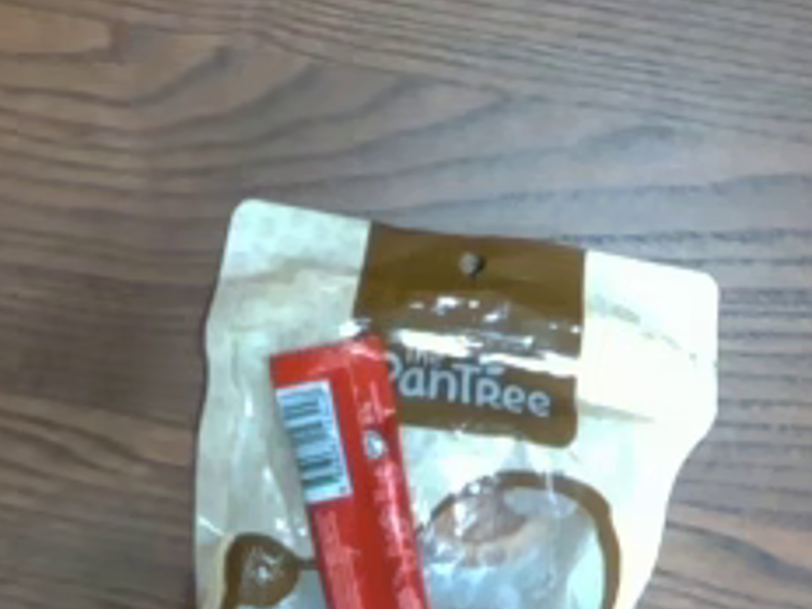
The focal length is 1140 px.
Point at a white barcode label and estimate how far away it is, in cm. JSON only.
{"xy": [302, 400], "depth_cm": 32.7}
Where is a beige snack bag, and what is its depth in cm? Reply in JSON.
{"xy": [551, 341], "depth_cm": 34.6}
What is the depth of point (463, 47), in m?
0.379
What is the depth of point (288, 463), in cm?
34.1
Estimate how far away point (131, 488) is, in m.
0.353
